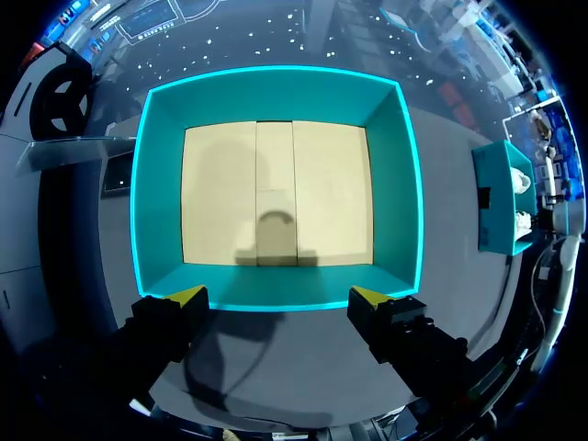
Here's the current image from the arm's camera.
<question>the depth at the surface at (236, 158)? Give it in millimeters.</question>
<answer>324</answer>
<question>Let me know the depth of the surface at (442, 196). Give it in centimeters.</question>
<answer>34.6</answer>
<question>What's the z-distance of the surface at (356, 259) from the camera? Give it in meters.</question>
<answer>0.335</answer>
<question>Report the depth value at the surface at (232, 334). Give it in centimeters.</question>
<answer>33.5</answer>
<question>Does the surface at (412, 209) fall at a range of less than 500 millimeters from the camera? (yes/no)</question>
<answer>Yes</answer>
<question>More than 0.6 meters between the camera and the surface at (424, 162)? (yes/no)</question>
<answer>No</answer>
